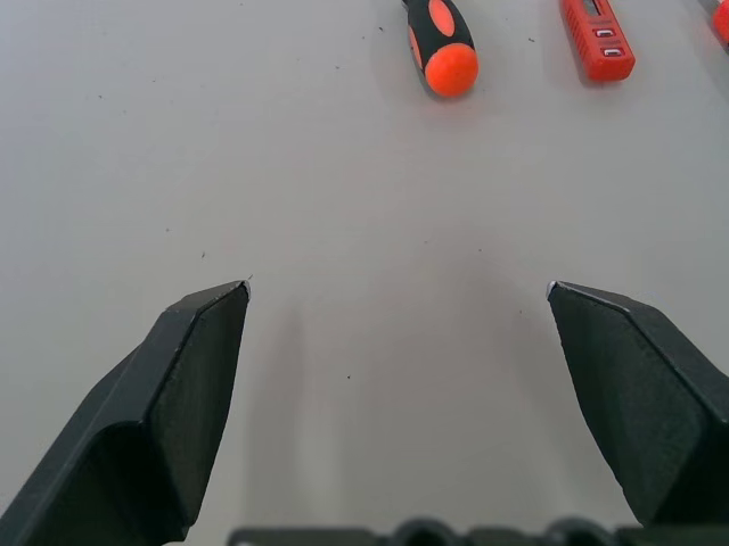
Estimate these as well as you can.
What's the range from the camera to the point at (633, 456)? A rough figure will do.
3 inches

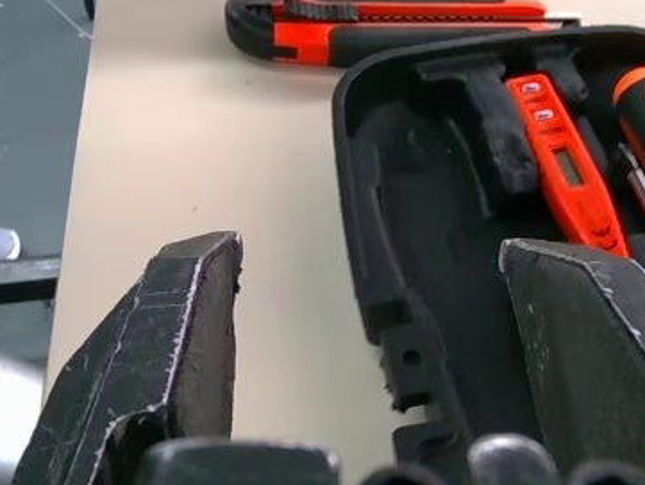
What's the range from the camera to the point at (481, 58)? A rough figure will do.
10 inches

